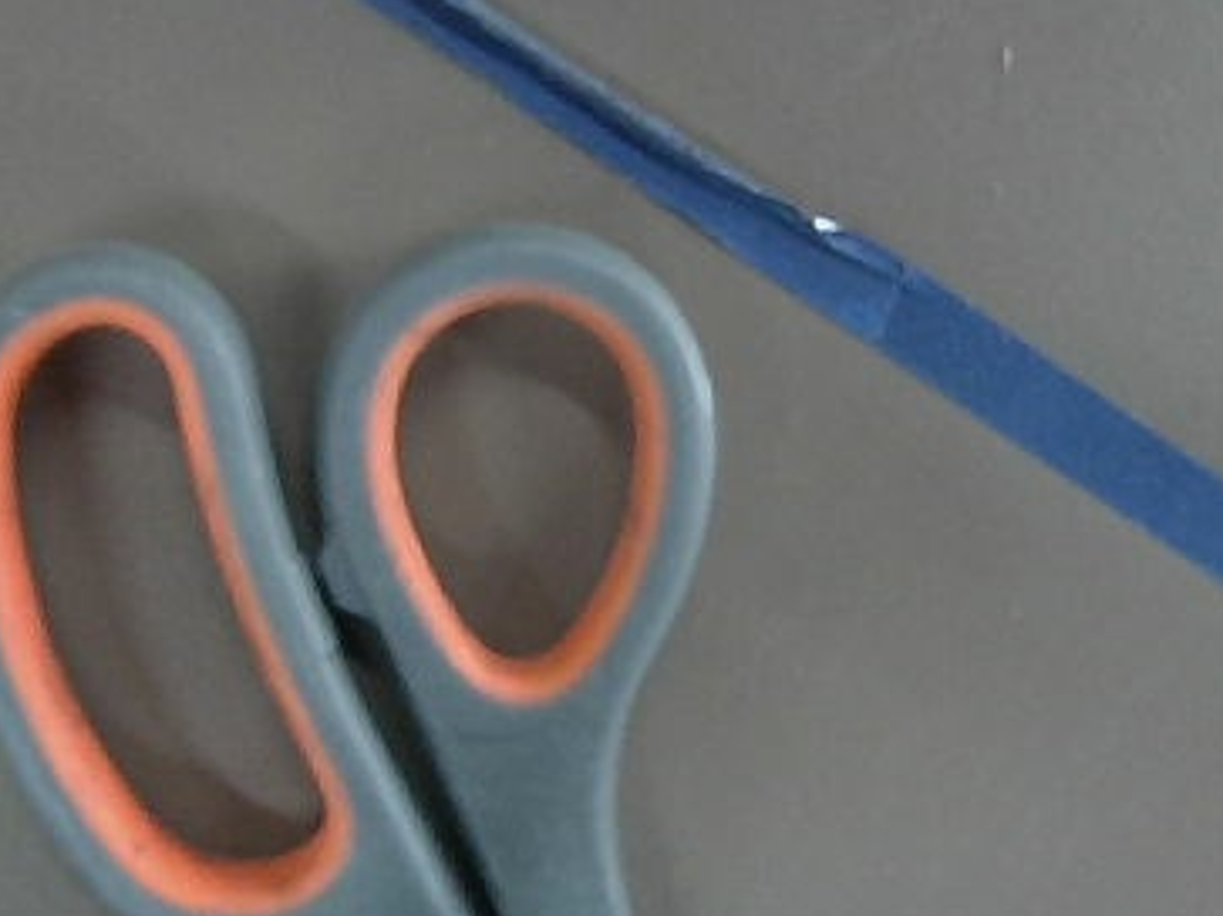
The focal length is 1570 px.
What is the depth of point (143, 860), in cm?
16.1
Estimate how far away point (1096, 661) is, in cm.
18.1
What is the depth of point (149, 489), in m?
0.161
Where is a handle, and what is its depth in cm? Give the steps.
Location: (358, 904)
Endpoints: (37, 804), (349, 677)
Apparent size = sqrt((349 - 37)^2 + (804 - 677)^2) = 337 px
True size: about 3.4 cm
Depth = focal length * true size / apparent size = 1570 * 3.4 / 337 = 15.8 cm
